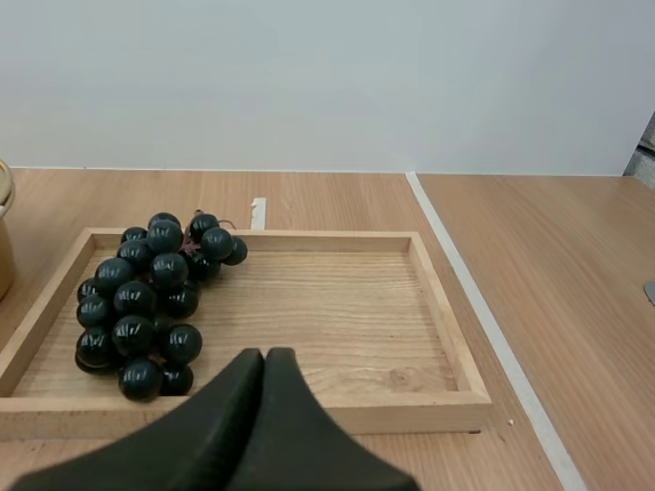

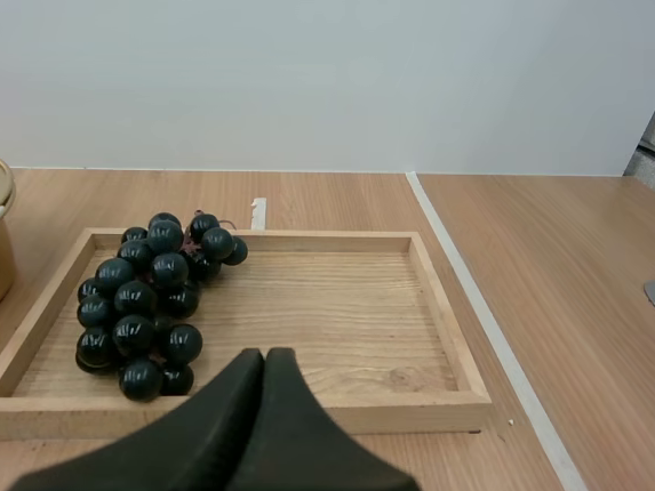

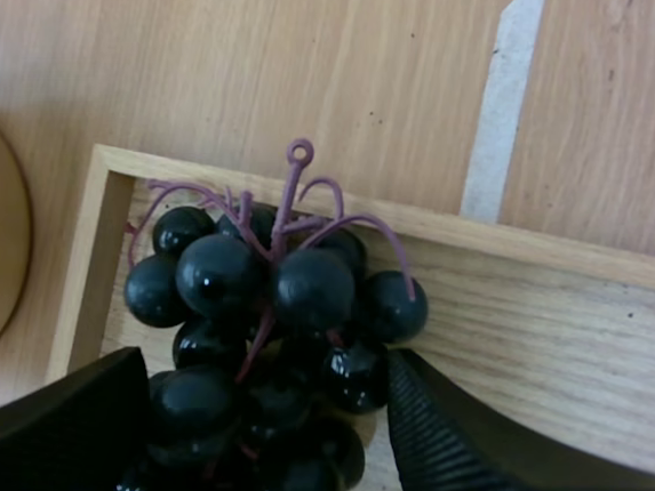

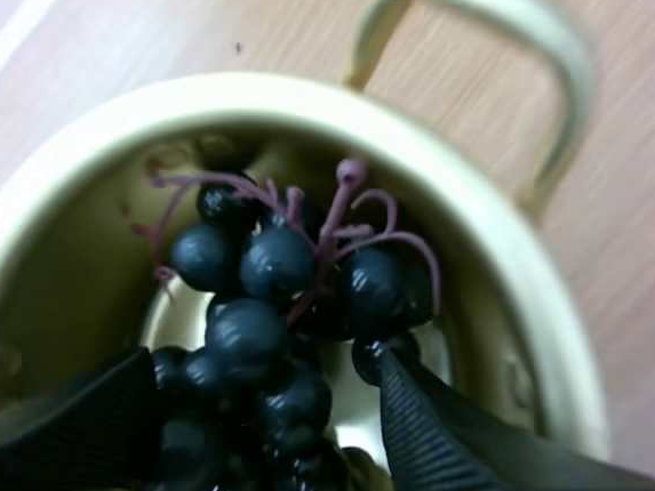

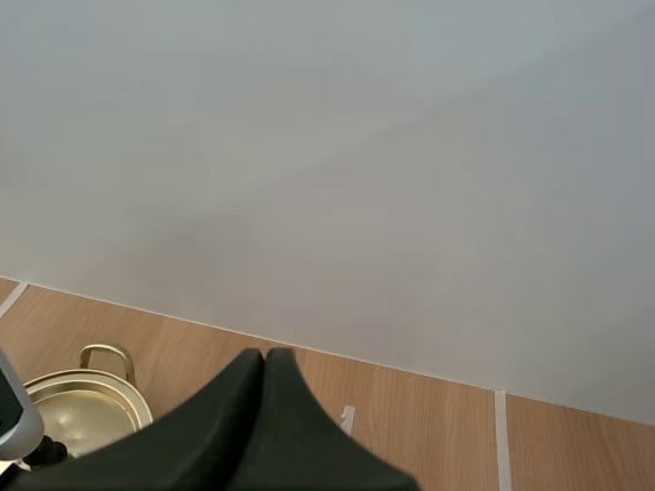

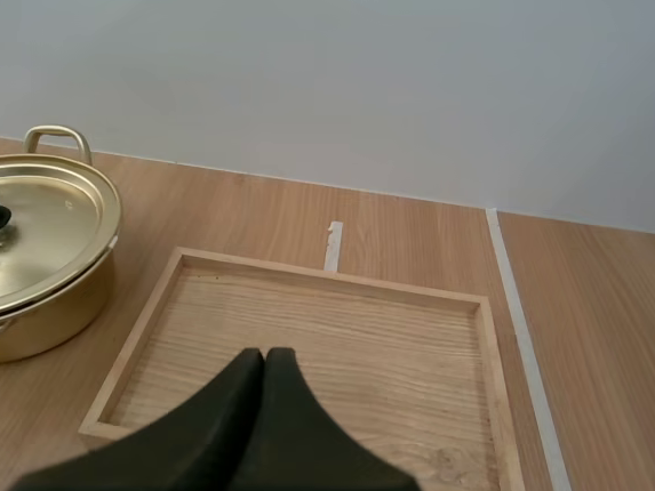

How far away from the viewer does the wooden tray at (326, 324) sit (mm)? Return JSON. {"estimate_mm": 343}
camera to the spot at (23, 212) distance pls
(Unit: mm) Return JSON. {"estimate_mm": 307}
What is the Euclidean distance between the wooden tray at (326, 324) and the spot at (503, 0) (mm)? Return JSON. {"estimate_mm": 292}
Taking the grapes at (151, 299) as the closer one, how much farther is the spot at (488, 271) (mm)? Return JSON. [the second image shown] {"estimate_mm": 130}
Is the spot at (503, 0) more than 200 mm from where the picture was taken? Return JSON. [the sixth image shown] {"estimate": true}
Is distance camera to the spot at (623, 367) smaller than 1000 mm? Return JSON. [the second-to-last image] {"estimate": true}
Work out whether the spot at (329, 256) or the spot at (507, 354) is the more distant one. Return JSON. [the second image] {"estimate": "spot at (329, 256)"}
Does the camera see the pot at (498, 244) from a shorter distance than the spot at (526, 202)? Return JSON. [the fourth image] {"estimate": true}
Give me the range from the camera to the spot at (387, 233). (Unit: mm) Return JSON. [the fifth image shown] {"estimate_mm": 379}
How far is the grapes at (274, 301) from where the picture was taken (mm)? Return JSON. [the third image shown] {"estimate_mm": 103}
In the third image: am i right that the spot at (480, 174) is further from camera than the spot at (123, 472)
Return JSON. {"estimate": true}
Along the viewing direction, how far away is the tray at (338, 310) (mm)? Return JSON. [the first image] {"estimate_mm": 300}
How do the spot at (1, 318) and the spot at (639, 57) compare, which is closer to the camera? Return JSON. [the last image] {"estimate": "spot at (1, 318)"}
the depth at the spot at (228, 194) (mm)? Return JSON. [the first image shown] {"estimate_mm": 434}
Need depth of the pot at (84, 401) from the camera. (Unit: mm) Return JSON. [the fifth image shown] {"estimate_mm": 404}
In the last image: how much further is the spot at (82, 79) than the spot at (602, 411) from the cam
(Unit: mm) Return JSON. {"estimate_mm": 112}
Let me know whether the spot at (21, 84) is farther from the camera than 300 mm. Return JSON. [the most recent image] {"estimate": true}
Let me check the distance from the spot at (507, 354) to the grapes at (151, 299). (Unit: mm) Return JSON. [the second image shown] {"estimate_mm": 221}
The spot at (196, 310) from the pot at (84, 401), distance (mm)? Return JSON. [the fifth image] {"estimate_mm": 160}
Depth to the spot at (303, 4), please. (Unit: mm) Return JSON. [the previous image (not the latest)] {"estimate_mm": 265}
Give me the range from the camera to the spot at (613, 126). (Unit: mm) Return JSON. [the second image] {"estimate_mm": 488}
